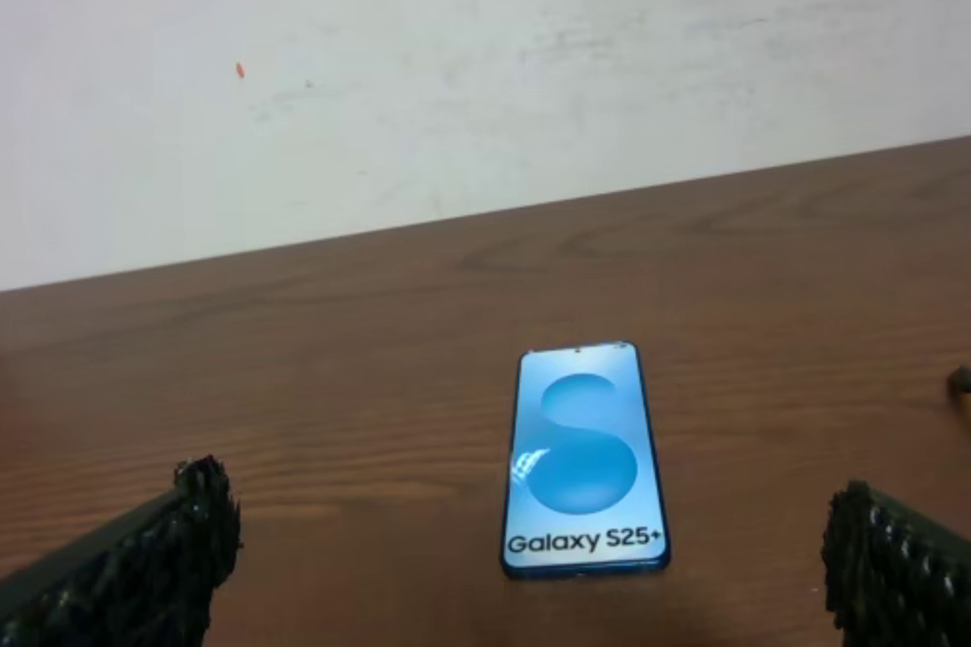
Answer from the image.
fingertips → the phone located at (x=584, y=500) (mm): 212
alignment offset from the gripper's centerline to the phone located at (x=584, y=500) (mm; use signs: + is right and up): 26, -144
